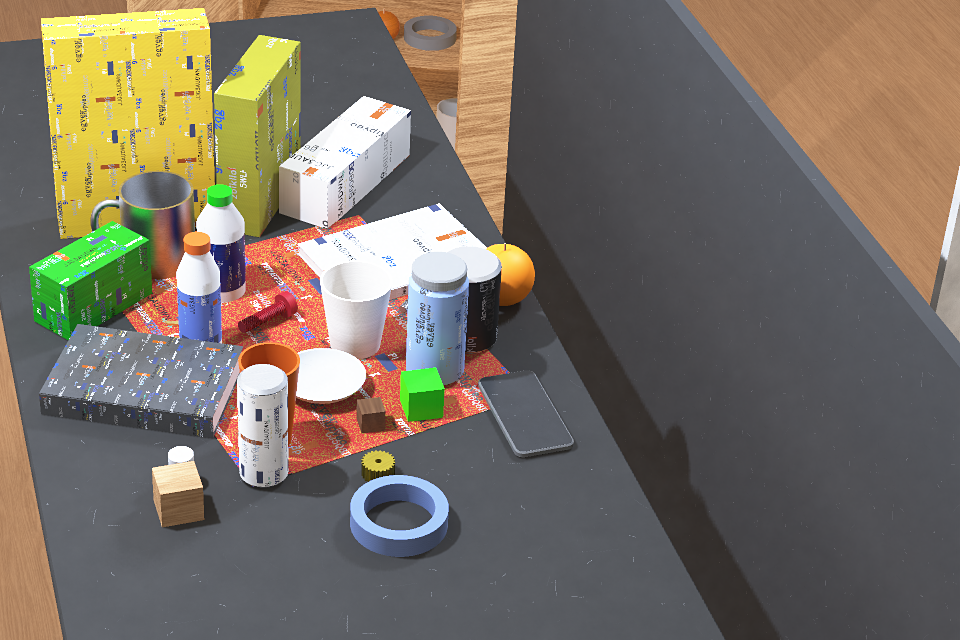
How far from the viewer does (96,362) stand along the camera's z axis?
2336mm

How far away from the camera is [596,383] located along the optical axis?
3106 millimetres

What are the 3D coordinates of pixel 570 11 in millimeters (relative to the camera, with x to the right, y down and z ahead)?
(133, -452, 2996)

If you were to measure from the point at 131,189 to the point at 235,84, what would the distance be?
0.601 feet

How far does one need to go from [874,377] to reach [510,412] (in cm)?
41.5

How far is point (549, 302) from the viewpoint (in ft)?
10.771

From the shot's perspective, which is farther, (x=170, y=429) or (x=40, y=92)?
(x=40, y=92)

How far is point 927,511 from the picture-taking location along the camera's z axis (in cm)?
211.5

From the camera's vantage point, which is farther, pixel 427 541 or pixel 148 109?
pixel 148 109

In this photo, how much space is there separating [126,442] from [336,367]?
266 millimetres

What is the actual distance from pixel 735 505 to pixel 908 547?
18.71 inches

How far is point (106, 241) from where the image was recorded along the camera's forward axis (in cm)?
244.8

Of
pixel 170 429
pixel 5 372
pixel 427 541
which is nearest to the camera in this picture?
pixel 427 541

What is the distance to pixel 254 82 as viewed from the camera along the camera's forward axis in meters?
2.537

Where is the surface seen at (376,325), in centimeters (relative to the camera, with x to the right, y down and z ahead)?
(-12.1, 0.6, 239.0)

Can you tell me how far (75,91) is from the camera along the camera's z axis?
247.7cm

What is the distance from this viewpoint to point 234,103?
251.2 centimetres
